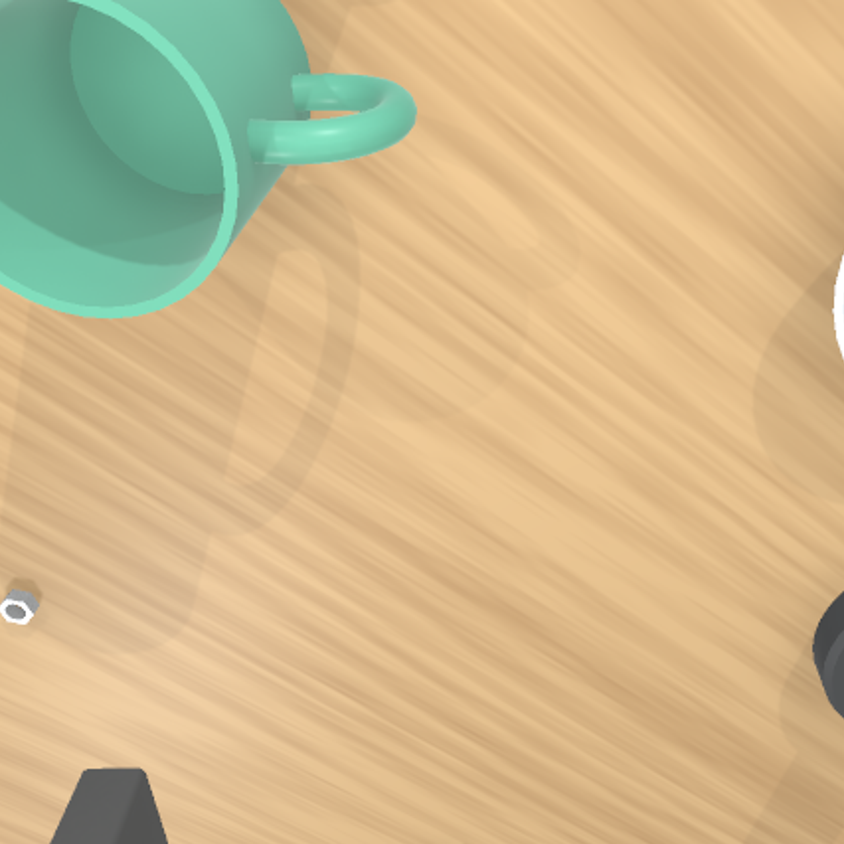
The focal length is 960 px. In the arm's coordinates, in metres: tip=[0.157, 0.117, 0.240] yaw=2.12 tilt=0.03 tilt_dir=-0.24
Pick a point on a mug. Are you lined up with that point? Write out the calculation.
Mug: pixel (119, 137)
Where the gripper would land: (515, 203)
Offset right in the picture ≈ -0.123 m
Offset up in the picture ≈ 0.023 m
Picture right, in the arm's axes = (cos(yaw), sin(yaw)) = (cos(2.12), sin(2.12)) = (-0.522, 0.853)
Picture up, in the arm's axes = (-sin(yaw), cos(yaw)) = (-0.853, -0.522)
Move = offset right × picture right + offset up × picture up = -0.123 × (-0.522, 0.853) + 0.023 × (-0.853, -0.522) = (0.045, -0.117) m
New position = tip + move = (0.157, 0.117) + (0.045, -0.117) = (0.202, 0.000) m
Distance to move = √(0.045² + (-0.117)²) = 0.125 m
Lined up (within 0.02 m)? 0.125 ≥ 0.02, so no
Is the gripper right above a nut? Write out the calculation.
Nut: pixel (14, 611)
Where the gripper would land: (515, 203)
Offset right in the picture ≈ -0.216 m
Offset up in the picture ≈ -0.174 m
Picture right, in the arm's axes = (cos(yaw), sin(yaw)) = (cos(2.12), sin(2.12)) = (-0.522, 0.853)
Picture up, in the arm's axes = (-sin(yaw), cos(yaw)) = (-0.853, -0.522)
Move = offset right × picture right + offset up × picture up = -0.216 × (-0.522, 0.853) + (-0.174) × (-0.853, -0.522) = (0.261, -0.093) m
New position = tip + move = (0.157, 0.117) + (0.261, -0.093) = (0.418, 0.024) m
Distance to move = √(0.261² + (-0.093)²) = 0.277 m
Lined up (within 0.02 m)? 0.277 ≥ 0.02, so no
